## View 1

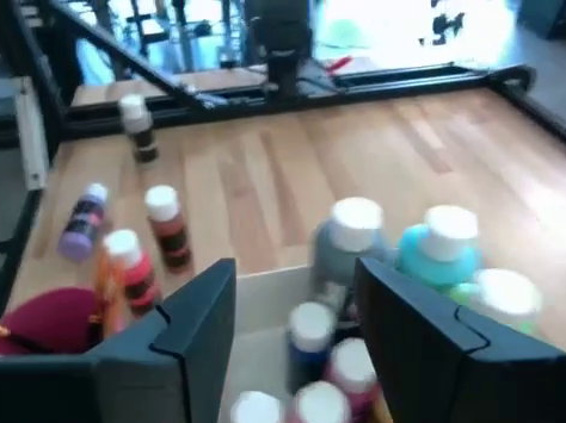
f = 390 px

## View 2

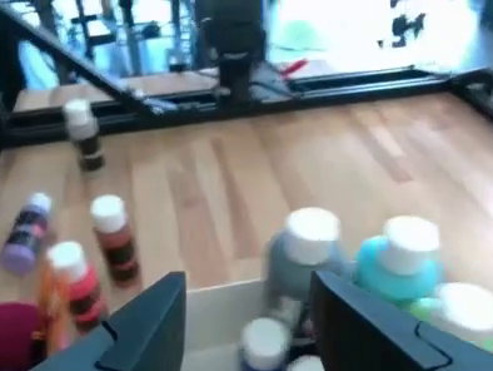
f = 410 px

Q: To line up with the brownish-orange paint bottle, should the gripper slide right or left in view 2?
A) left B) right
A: A)
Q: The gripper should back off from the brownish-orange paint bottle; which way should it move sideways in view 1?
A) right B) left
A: A)
